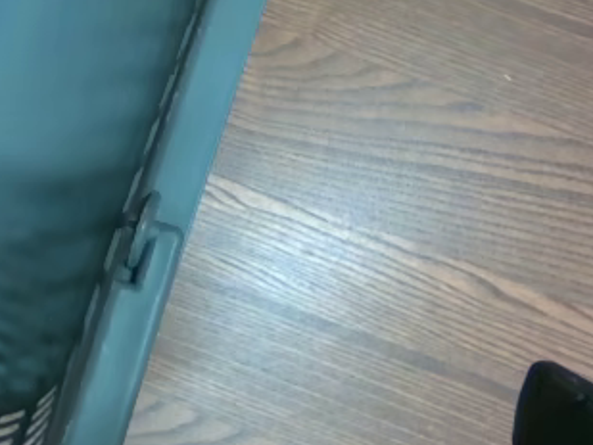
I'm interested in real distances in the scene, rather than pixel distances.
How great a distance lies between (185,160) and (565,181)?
1.337 ft

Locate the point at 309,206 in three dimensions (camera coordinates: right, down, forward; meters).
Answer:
(0.008, -0.012, 0.462)

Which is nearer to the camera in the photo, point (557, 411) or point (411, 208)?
point (557, 411)

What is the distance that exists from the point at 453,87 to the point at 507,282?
149 millimetres

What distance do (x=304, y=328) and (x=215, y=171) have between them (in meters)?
0.13

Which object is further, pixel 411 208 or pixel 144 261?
pixel 411 208

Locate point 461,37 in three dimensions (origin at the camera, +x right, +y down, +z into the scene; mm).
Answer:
(123, -142, 498)

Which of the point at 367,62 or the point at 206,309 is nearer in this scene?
the point at 206,309

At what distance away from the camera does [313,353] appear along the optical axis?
455 millimetres

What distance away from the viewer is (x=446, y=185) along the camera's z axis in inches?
19.14

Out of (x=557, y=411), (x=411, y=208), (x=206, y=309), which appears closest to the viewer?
(x=557, y=411)

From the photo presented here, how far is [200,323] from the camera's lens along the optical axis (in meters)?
0.44

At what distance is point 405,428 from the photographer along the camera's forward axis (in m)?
0.47

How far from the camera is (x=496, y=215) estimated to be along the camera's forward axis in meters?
0.49

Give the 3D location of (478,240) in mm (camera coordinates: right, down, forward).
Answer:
(129, 12, 489)

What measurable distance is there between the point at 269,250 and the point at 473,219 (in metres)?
0.15

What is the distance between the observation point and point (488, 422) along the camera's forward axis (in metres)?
0.48

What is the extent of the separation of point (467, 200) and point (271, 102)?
0.16 m

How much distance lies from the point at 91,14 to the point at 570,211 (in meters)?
0.38

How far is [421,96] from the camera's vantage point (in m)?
0.49

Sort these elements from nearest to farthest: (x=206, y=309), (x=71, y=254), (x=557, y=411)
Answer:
(x=557, y=411) < (x=71, y=254) < (x=206, y=309)

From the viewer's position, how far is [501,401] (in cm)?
48.4

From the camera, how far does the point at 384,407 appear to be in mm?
464
